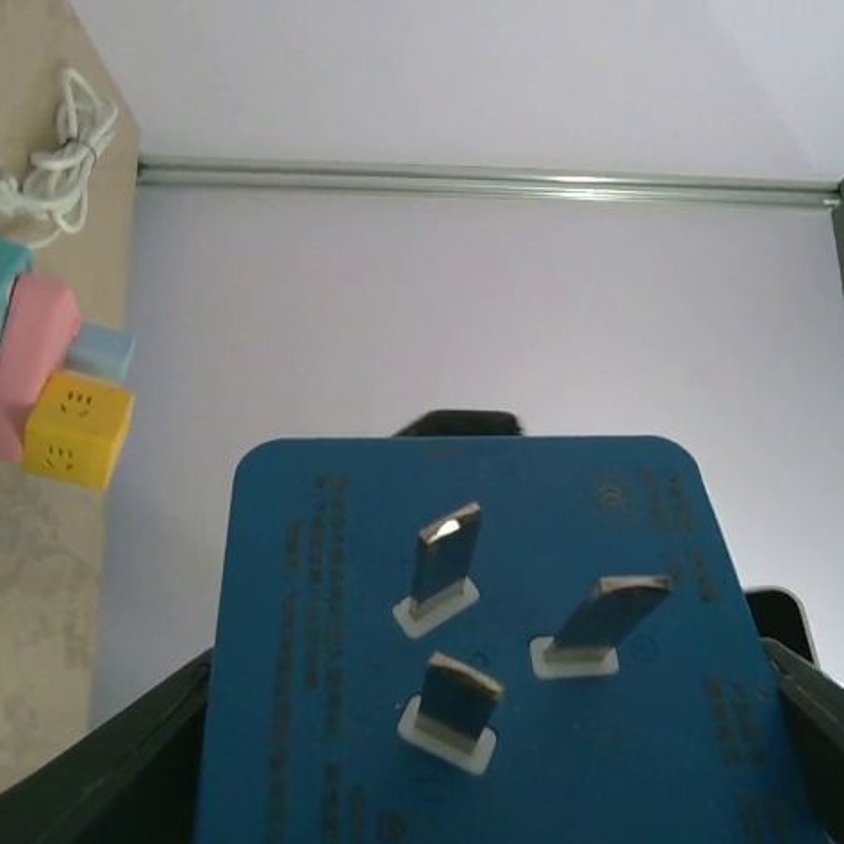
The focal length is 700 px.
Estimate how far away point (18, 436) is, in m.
0.491
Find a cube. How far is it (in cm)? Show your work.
Location: (77, 427)
Endpoints: (62, 479), (91, 378)
Size in the image = sqrt((91 - 62)^2 + (479 - 378)^2) = 105 px
Real size ≈ 7.9 cm
Distance from the camera = focal length * real size / size in the image = 700 * 7.9 / 105 = 52.7 cm
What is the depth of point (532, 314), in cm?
91.6
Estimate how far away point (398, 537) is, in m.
0.085
